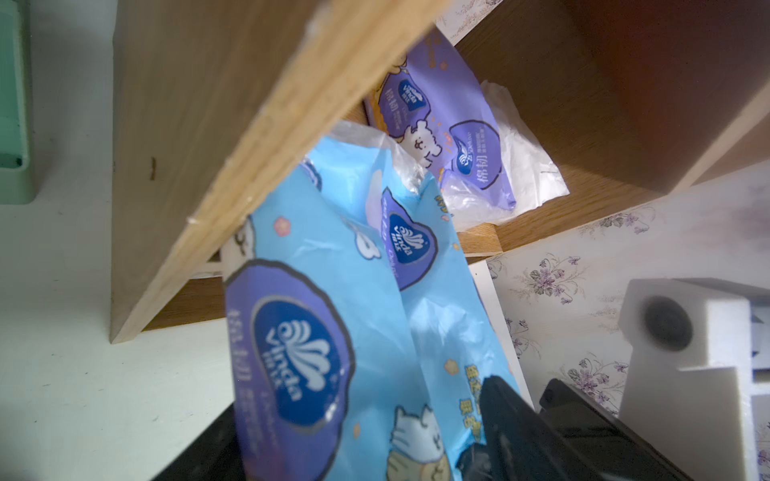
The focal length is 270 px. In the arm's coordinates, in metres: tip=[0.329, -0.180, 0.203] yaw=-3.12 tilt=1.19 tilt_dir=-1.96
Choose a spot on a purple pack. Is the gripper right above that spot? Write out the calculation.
Purple pack: pixel (426, 104)
Spot straight below the gripper: (206, 403)
Error right in the picture ~ 0.015 m
Error up in the picture ~ 0.146 m
Picture right, in the arm's axes = (cos(yaw), sin(yaw)) = (cos(-3.12), sin(-3.12)) = (-1.000, -0.022)
Picture up, in the arm's axes = (-sin(yaw), cos(yaw)) = (0.022, -1.000)
Move = error right * picture right + error up * picture up = 0.015 * (-1.000, -0.022) + 0.146 * (0.022, -1.000) = (-0.012, -0.146) m
New position = tip + move = (0.329, -0.180) + (-0.012, -0.146) = (0.317, -0.326) m
Distance to move = sqrt((-0.012)**2 + (-0.146)**2) = 0.146 m
Lined up (within 0.02 m)? 0.146 >= 0.02, so no
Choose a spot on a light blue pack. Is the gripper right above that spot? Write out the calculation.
Light blue pack: pixel (365, 346)
Spot straight below the gripper: (206, 403)
Error right in the picture ~ -0.027 m, after correcting for the viewing angle (in raw pixels, the point is right of the landing spot)
Error up in the picture ~ 0.008 m
Picture right, in the arm's axes = (cos(yaw), sin(yaw)) = (cos(-3.12), sin(-3.12)) = (-1.000, -0.022)
Picture up, in the arm's axes = (-sin(yaw), cos(yaw)) = (0.022, -1.000)
Move = error right * picture right + error up * picture up = -0.027 * (-1.000, -0.022) + 0.008 * (0.022, -1.000) = (0.027, -0.007) m
New position = tip + move = (0.329, -0.180) + (0.027, -0.007) = (0.356, -0.187) m
Distance to move = sqrt(0.027**2 + (-0.007)**2) = 0.028 m
Lined up (within 0.02 m)? 0.028 >= 0.02, so no
